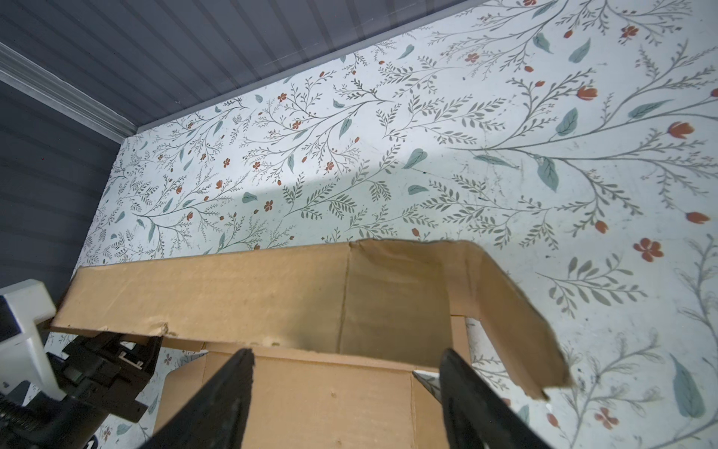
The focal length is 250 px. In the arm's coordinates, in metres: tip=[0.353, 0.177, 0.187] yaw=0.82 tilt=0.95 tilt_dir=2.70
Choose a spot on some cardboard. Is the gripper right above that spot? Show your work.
Cardboard: pixel (365, 298)
Where the gripper would land: (344, 362)
Error right in the picture ≈ 0.007 m
Error up in the picture ≈ 0.022 m
Picture right, in the arm's axes = (cos(yaw), sin(yaw)) = (cos(0.82), sin(0.82)) = (0.682, 0.731)
Picture up, in the arm's axes = (-sin(yaw), cos(yaw)) = (-0.731, 0.682)
Move = error right × picture right + error up × picture up = 0.007 × (0.682, 0.731) + 0.022 × (-0.731, 0.682) = (-0.011, 0.020) m
Target = tip + move = (0.353, 0.177) + (-0.011, 0.020) = (0.342, 0.197) m
Distance to move = √((-0.011)² + 0.020²) = 0.023 m
Lined up (within 0.02 m)? 0.023 ≥ 0.02, so no
